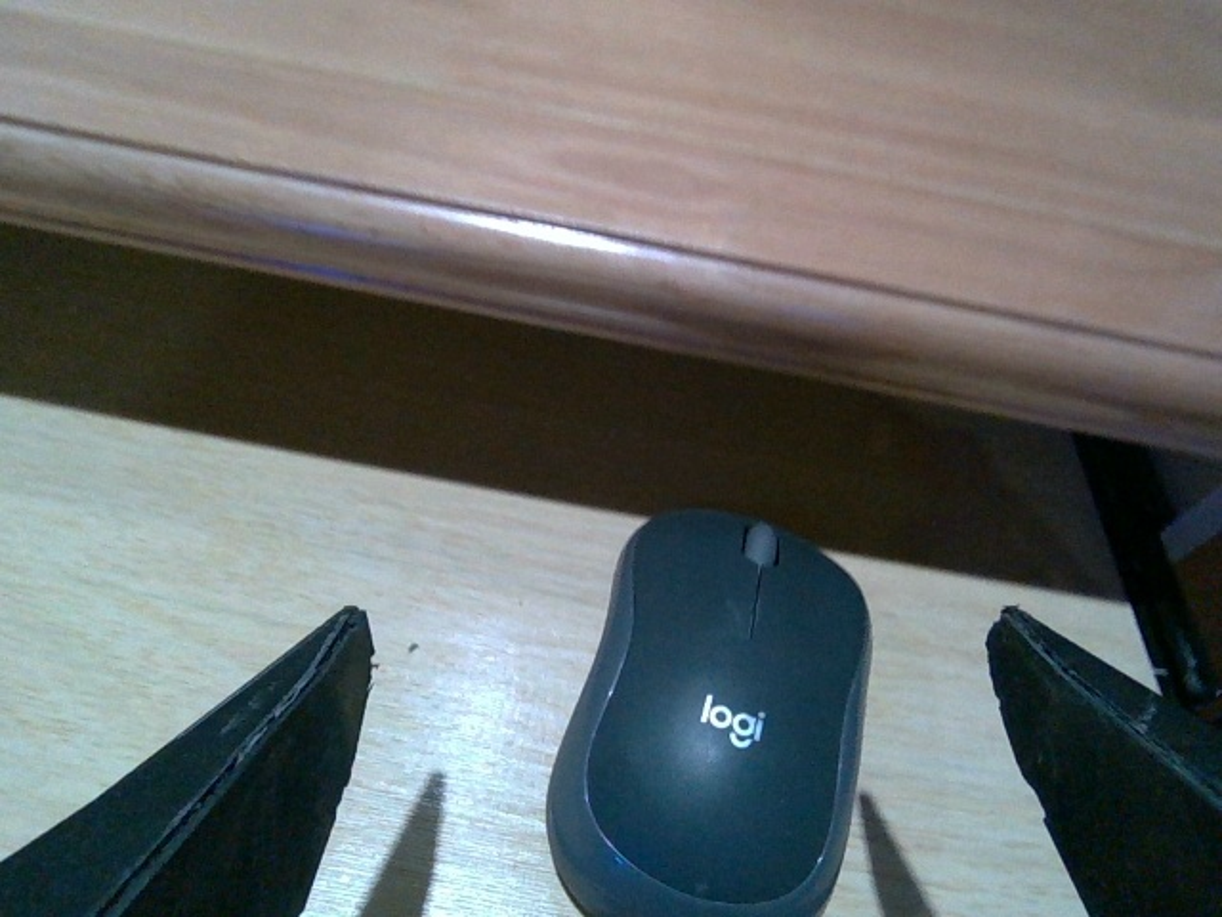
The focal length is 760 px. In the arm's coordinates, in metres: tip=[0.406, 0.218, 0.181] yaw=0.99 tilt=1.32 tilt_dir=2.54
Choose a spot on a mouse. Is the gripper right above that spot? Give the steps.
Mouse: pixel (716, 734)
Spot straight below the gripper: (629, 776)
Error right in the picture ≈ 0.015 m
Error up in the picture ≈ 0.008 m
Picture right, in the arm's axes = (cos(yaw), sin(yaw)) = (cos(0.99), sin(0.99)) = (0.549, 0.836)
Picture up, in the arm's axes = (-sin(yaw), cos(yaw)) = (-0.836, 0.549)
Move = error right × picture right + error up × picture up = 0.015 × (0.549, 0.836) + 0.008 × (-0.836, 0.549) = (0.002, 0.017) m
New position = tip + move = (0.406, 0.218) + (0.002, 0.017) = (0.408, 0.235) m
Distance to move = √(0.002² + 0.017²) = 0.017 m
Lined up (within 0.02 m)? 0.017 < 0.02, so yes
